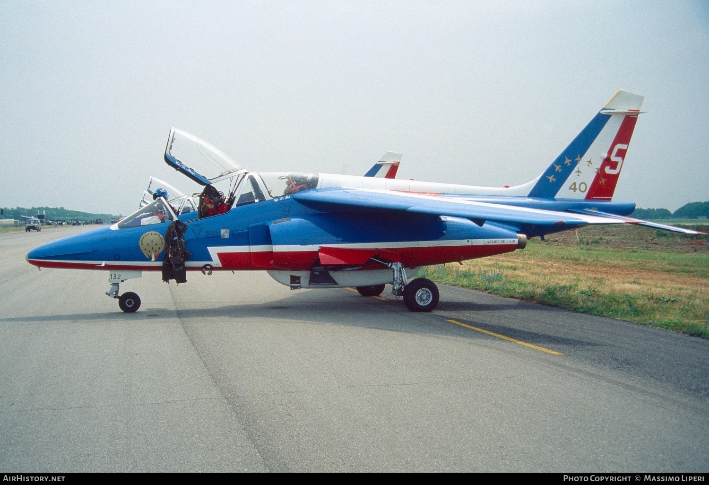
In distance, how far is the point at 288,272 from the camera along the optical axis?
10234mm

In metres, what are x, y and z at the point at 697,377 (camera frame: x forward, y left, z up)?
(5.48, -3.92, -1.55)

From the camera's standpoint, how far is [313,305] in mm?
10672

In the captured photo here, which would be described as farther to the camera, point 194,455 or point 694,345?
point 694,345

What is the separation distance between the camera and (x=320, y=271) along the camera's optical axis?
33.9 ft

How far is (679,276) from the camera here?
18.0 metres

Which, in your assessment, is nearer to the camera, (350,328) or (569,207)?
(350,328)

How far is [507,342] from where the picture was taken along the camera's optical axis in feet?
23.2

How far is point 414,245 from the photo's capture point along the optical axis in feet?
34.5

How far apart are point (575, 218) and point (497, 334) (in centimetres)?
257

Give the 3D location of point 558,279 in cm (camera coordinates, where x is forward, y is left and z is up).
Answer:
(1520, -649, -118)

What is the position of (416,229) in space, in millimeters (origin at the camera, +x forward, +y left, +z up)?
(10508, -1363, 285)

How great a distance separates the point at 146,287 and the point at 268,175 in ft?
19.7

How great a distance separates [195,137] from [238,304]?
12.8ft

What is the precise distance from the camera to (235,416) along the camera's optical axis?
425cm

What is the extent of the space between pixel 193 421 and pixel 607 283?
13.5 meters

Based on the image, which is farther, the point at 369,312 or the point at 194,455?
the point at 369,312

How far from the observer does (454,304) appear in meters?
11.1

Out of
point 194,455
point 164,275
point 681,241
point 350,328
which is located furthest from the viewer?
point 681,241

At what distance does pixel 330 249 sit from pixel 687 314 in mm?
7256

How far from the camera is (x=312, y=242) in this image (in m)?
9.87

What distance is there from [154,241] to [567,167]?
1035 cm

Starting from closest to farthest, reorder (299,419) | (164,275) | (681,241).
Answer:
1. (299,419)
2. (164,275)
3. (681,241)
